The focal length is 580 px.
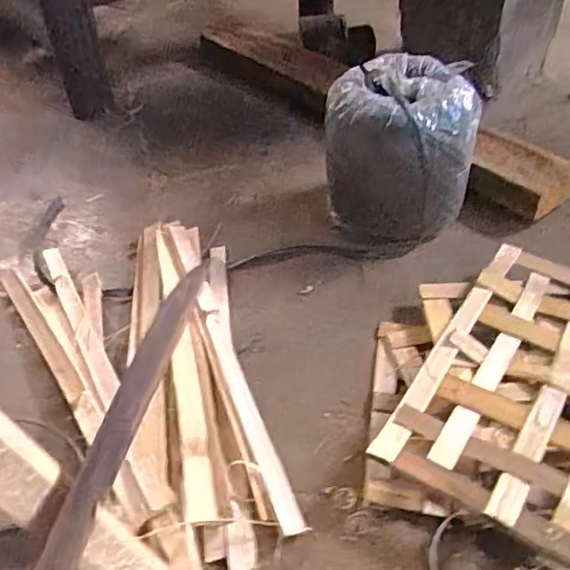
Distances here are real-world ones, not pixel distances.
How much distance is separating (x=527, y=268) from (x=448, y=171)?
147 mm

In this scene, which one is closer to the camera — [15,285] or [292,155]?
[15,285]

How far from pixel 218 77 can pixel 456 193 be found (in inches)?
26.23

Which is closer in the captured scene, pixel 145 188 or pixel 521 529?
pixel 521 529

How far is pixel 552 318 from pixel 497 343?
73 mm

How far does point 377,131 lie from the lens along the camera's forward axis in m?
0.685

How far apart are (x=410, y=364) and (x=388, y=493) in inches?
5.77

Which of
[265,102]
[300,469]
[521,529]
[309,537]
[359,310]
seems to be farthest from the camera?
[265,102]

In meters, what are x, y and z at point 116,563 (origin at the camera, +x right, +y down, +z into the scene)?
(-0.073, 0.121, 0.252)

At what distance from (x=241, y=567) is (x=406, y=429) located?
179 millimetres

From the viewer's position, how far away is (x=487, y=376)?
1.840 ft

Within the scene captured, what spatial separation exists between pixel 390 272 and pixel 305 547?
348 mm

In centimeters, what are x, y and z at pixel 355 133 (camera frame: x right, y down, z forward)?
(8.5, -18.3, 70.0)

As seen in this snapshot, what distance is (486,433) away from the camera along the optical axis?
507mm

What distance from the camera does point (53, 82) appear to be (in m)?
1.205

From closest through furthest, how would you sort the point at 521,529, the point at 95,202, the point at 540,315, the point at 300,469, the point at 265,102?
the point at 521,529 < the point at 300,469 < the point at 540,315 < the point at 95,202 < the point at 265,102

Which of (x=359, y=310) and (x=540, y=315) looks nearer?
(x=540, y=315)

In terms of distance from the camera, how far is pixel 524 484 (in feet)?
1.526

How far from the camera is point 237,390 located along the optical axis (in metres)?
0.591

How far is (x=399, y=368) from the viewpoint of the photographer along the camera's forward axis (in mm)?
606

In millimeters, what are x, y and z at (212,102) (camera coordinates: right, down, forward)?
(-148, -373, 1181)

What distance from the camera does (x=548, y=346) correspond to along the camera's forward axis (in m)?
0.579

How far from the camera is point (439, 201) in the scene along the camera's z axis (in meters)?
0.708
